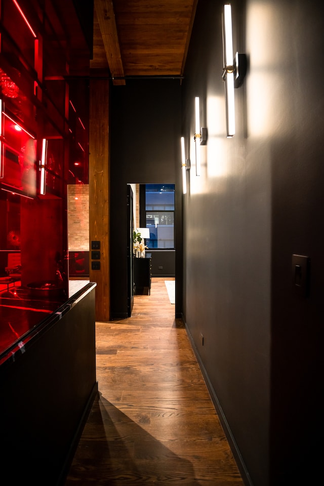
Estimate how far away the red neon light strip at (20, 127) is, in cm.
138.9
